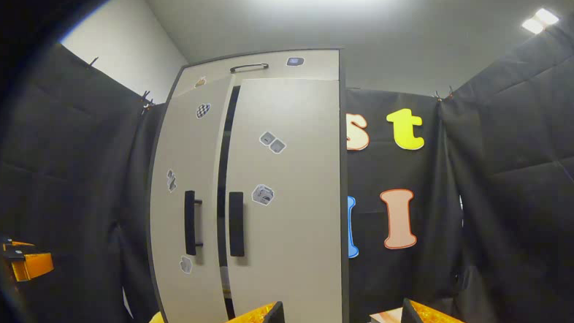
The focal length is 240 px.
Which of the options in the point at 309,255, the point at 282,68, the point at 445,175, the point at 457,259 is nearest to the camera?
the point at 309,255

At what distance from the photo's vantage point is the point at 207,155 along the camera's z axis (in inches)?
20.45

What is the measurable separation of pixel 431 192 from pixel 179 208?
103.6 cm

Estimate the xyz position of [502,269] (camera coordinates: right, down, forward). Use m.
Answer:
(0.757, 0.405, 0.472)

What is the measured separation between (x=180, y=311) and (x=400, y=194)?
3.274 feet

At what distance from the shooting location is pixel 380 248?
0.876 meters

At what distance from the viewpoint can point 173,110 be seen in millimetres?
620

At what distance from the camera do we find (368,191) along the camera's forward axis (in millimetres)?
970

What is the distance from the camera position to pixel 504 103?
0.562 m

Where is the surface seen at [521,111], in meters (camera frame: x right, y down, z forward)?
(0.753, -0.265, 0.471)

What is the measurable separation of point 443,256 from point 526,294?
0.484m

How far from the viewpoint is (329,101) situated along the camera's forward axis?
535 mm

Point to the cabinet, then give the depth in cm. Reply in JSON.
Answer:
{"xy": [283, 216], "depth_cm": 45.5}

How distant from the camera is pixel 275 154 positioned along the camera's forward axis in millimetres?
492

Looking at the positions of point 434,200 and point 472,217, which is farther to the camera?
point 434,200

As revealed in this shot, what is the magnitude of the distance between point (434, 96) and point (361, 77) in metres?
0.454

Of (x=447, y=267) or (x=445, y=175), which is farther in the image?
(x=445, y=175)

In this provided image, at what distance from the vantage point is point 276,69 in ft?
2.048
